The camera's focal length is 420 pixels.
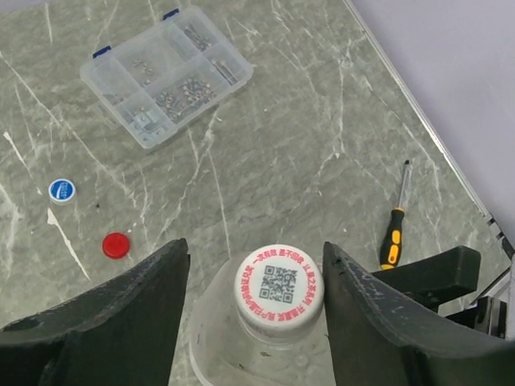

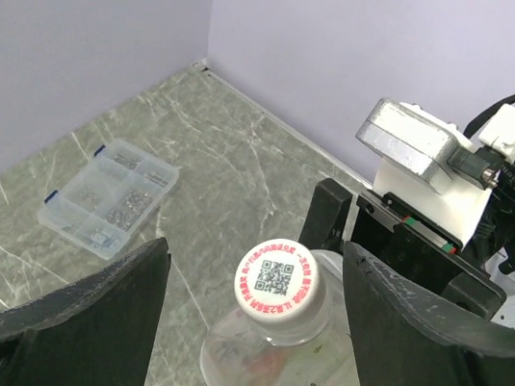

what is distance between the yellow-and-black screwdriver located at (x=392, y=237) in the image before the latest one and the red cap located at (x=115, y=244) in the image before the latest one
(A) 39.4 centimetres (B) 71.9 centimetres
A

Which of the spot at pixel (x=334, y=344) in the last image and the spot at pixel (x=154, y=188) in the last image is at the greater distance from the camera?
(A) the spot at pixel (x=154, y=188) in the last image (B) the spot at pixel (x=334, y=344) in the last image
A

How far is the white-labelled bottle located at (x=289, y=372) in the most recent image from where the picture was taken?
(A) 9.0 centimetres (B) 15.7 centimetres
B

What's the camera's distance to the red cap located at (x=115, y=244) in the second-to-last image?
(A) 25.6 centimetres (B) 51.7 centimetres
B

